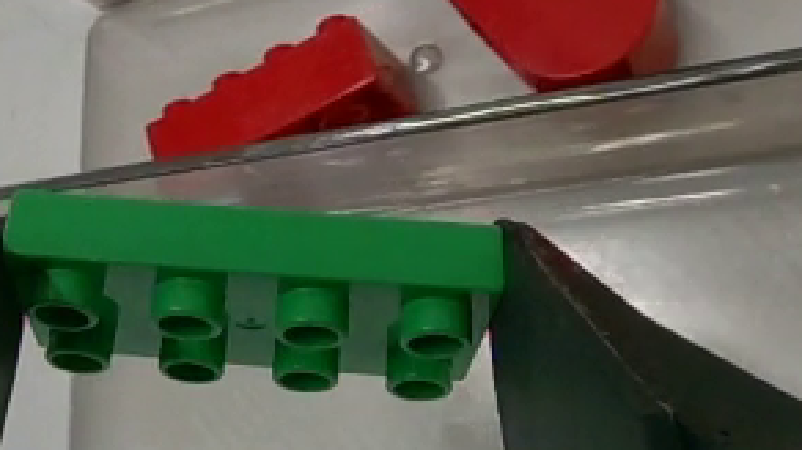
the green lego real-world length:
6.1 cm
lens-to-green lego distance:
13.6 cm
